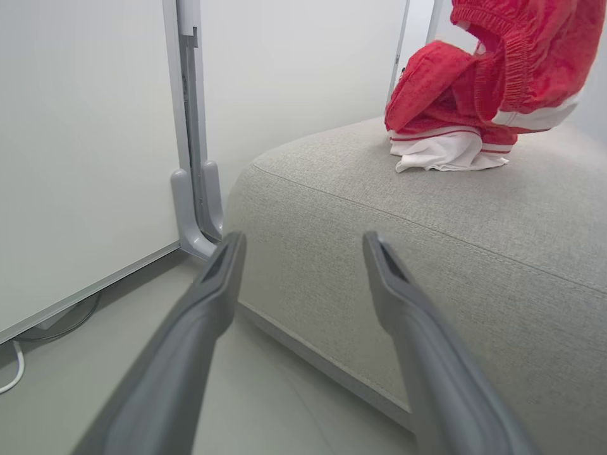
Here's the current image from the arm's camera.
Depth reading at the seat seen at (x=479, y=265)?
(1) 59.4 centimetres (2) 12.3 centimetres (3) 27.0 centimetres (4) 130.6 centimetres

3

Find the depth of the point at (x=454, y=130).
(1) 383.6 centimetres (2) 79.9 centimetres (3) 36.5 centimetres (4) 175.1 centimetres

3

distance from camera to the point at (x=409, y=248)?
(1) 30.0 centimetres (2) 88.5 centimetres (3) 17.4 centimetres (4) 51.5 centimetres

1

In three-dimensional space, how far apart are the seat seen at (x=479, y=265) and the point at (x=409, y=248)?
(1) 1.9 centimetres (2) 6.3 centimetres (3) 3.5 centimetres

2

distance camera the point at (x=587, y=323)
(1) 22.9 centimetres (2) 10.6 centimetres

1

